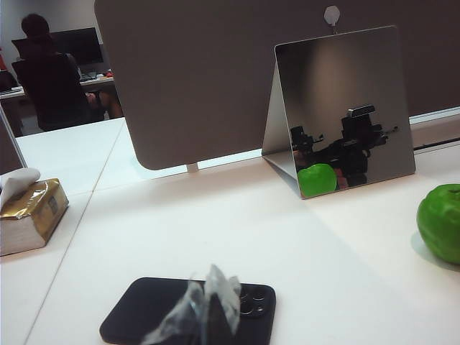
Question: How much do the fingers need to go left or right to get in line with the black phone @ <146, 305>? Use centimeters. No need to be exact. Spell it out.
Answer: Eight centimetres left.

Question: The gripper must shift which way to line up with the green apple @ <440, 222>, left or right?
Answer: Right.

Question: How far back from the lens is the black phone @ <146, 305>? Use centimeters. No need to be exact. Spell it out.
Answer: Thirty-three centimetres.

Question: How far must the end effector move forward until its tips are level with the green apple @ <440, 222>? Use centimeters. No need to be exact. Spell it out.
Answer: Nineteen centimetres.

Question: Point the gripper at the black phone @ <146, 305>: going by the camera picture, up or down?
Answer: Down.

